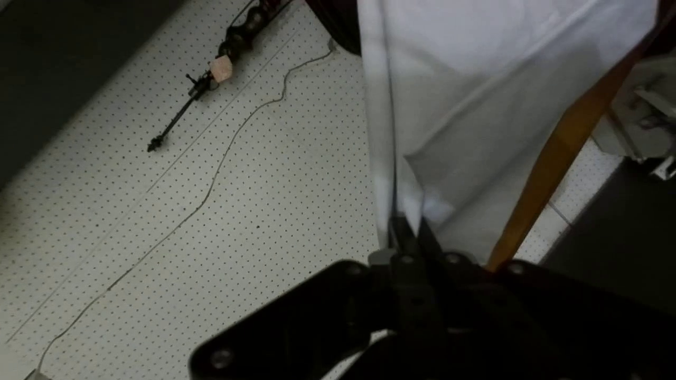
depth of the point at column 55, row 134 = 113.9 cm.
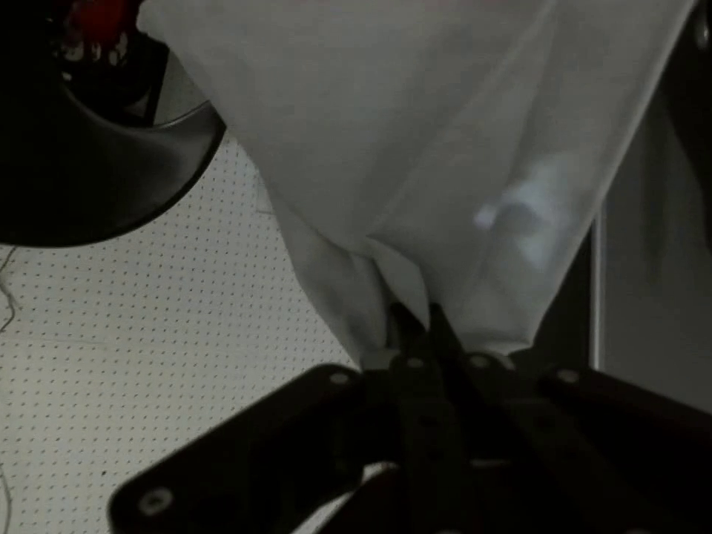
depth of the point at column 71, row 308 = 121.0 cm.
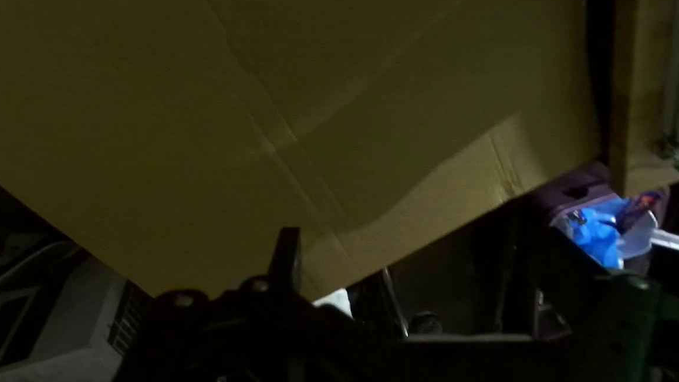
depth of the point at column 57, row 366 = 78.5 cm.
